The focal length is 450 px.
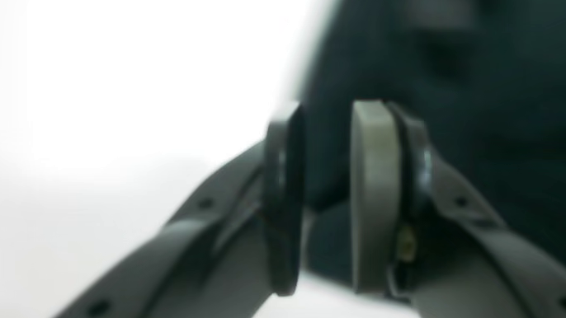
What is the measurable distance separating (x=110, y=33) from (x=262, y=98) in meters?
0.100

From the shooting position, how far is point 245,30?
0.772ft

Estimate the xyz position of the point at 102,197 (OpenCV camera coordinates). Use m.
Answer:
(-0.095, 0.020, 0.254)

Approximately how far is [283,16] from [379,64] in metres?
0.062

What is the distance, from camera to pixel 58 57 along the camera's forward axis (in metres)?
0.272

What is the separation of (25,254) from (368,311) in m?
0.191

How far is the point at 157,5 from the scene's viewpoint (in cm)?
25.4

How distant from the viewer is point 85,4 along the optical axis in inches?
10.62

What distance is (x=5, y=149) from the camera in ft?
0.911

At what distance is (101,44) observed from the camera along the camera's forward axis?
0.263m

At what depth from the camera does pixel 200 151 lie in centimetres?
23.6

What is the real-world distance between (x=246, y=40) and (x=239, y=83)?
0.023 metres

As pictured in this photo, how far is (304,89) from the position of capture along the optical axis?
212mm

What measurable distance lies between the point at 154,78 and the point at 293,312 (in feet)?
0.464

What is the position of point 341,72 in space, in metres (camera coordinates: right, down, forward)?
(0.027, -0.039, 0.202)

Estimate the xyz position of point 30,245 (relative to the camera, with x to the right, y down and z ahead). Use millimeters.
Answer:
(-137, 48, 266)

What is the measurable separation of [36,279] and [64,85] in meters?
0.108

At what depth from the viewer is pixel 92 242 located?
0.828ft
